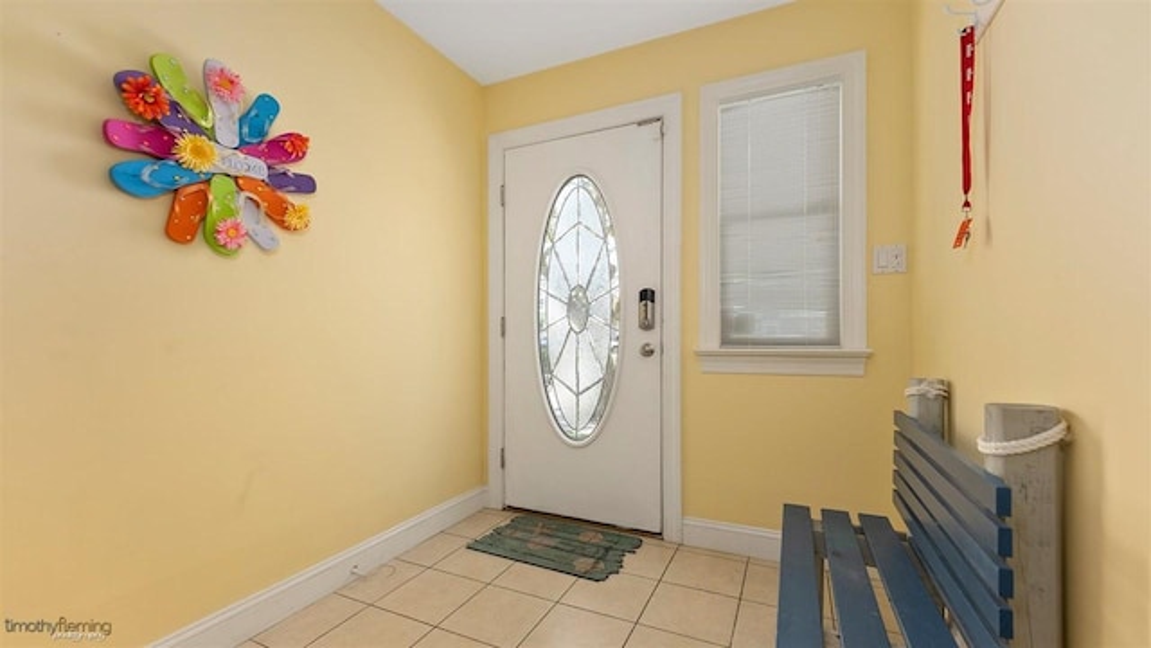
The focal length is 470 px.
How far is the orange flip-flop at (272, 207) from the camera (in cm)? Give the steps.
Endpoints: (235, 182), (308, 226)
Real size ≈ 31.5 cm
Size in pixels = √((308 - 235)² + (226 - 182)²) = 85 px
Depth = focal length · real size / size in pixels = 470 · 31.5 / 85 = 174.2 cm
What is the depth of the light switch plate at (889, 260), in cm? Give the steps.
Endpoints: (872, 259), (907, 259)
Real size ≈ 15.1 cm
Size in pixels = 907 - 872 = 35 px
Depth = focal length · real size / size in pixels = 470 · 15.1 / 35 = 202.8 cm
